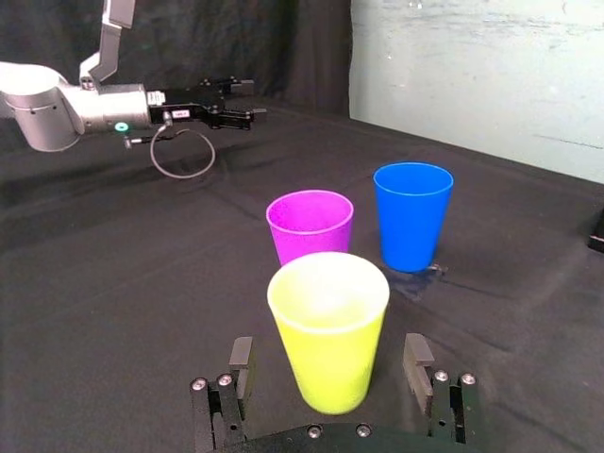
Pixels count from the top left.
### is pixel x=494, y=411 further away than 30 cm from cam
no

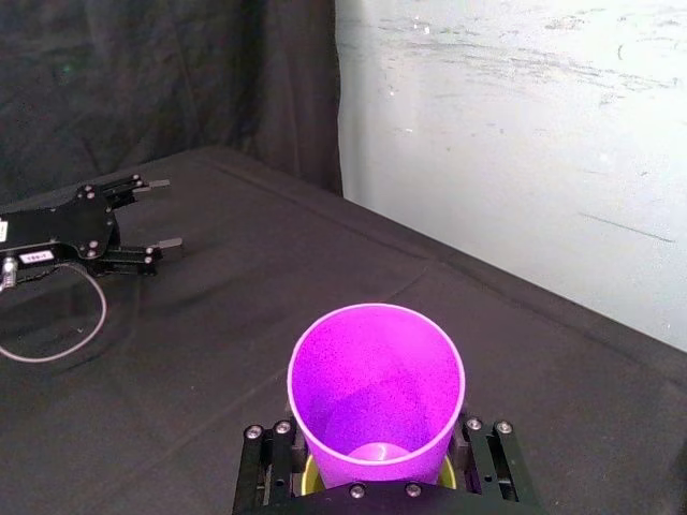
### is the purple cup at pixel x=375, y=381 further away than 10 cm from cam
yes

